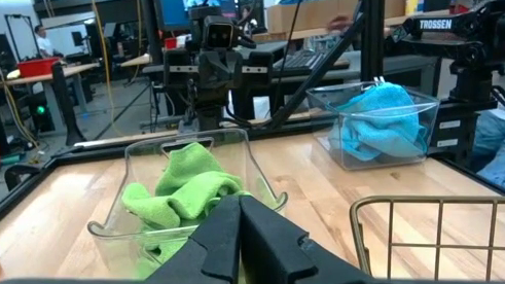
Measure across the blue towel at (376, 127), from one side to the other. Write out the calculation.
Real size ≈ 11.1 cm
Opposite edges: (373, 87), (379, 154)
Size in the image = √((379 − 373)² + (154 − 87)²) = 67 px
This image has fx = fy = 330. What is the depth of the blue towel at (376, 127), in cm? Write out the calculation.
Depth = focal length × real size / size in the image = 330 × 11.1 / 67 = 54.7 cm
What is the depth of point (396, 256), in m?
0.350
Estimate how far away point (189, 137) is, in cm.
50.4
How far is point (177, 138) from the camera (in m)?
0.503
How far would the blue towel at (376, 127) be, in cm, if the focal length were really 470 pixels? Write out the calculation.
Depth = focal length × real size / size in the image = 470 × 11.1 / 67 = 77.9 cm
